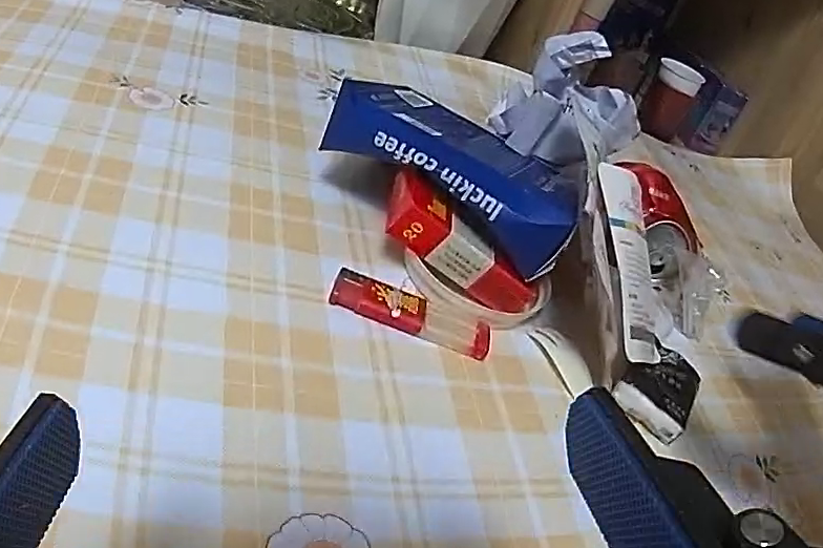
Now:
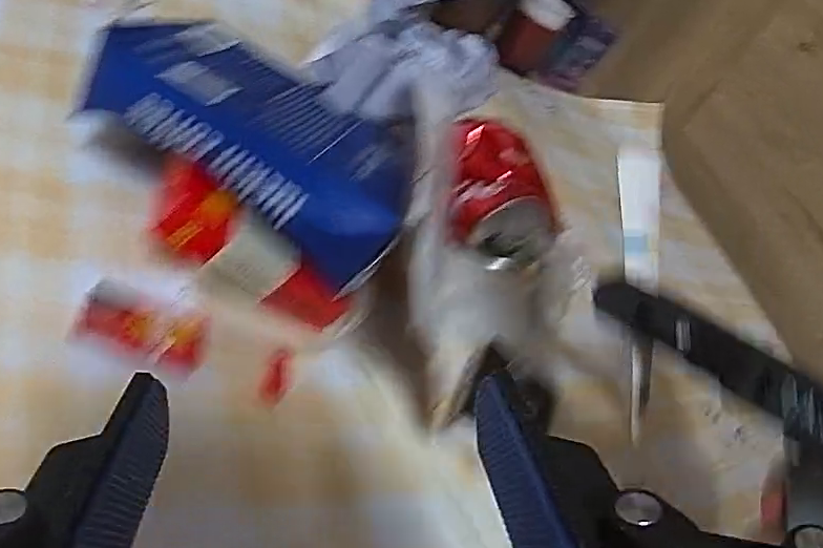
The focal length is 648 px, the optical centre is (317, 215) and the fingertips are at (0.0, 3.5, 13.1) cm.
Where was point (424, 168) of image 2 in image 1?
[588, 194]
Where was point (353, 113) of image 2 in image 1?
[530, 155]
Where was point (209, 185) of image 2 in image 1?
[431, 195]
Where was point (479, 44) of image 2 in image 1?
[624, 95]
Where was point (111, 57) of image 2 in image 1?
[347, 103]
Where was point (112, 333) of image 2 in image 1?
[356, 303]
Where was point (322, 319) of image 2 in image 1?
[513, 304]
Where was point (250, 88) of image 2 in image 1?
[454, 131]
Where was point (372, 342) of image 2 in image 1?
[551, 326]
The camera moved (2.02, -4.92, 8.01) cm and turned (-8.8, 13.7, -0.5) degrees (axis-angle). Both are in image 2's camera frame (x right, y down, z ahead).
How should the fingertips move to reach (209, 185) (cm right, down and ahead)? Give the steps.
In image 1: (431, 195)
Lens distortion: small
Corrected for the turn = (431, 195) rotated by (8.8, -13.7, 0.5) degrees = (276, 95)
Parallax in y = 95 - 185 = -90 px
Pixels from centre = 95 - 215 = -120 px
Depth = (focal length * move down - pixels from centre * move ahead) / parallax = (648 * (-4.92) - (-120) * 8.01) / (-90) = (-3188.16 - (-961.2)) / (-90) = -2226.96 / (-90) = 24.7 cm
Right of the camera = (x - centre x) * depth / focal length = (209 - 317) * 24.7 / 648 = -4.1 cm
Down from the camera = (y - centre y) * depth / focal length = (185 - 215) * 24.7 / 648 = -1.1 cm
From the fingertips = (right, down, depth) - fingertips = (-4.1, -1.1, 24.7) - (0.0, 3.5, 13.1) = (-4.1, -4.6, 11.6) cm
Between the fingers? no
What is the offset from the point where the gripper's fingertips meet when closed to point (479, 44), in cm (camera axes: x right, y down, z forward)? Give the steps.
In image 1: (624, 95)
Lens distortion: too large to triangulate
Depth ~ 32.7 cm
Right of the camera ~ 8.5 cm
Down from the camera ~ -9.0 cm
From the fingertips = (right, down, depth) - fingertips = (8.5, -9.0, 32.7) - (0.0, 3.5, 13.1) = (8.5, -12.5, 19.6) cm
Between the fingers? no
